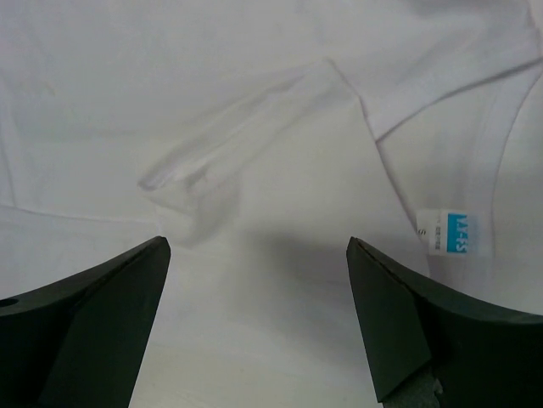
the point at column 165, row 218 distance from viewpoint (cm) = 26
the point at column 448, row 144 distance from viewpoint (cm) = 17
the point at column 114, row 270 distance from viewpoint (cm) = 10
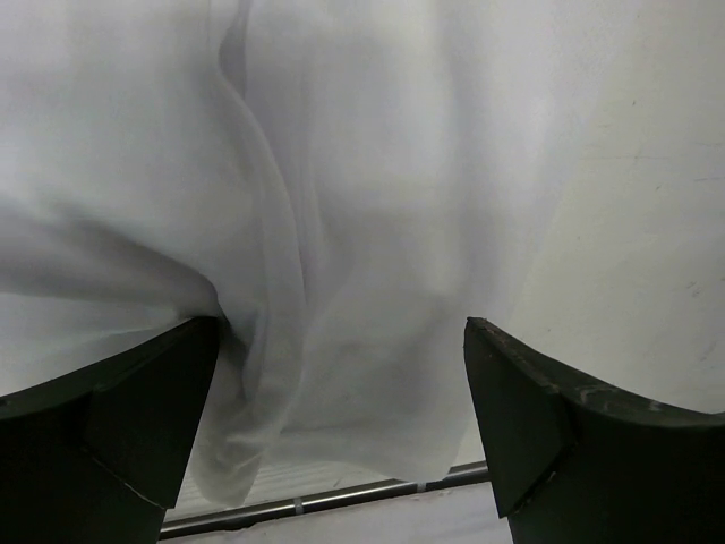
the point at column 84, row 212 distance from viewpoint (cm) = 12
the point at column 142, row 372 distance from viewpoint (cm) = 10
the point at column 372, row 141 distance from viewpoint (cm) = 13
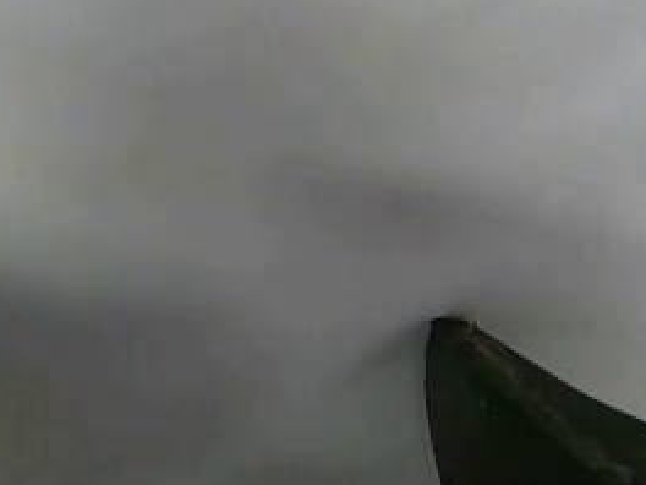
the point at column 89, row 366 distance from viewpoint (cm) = 15
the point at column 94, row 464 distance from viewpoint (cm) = 16
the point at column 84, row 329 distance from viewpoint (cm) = 15
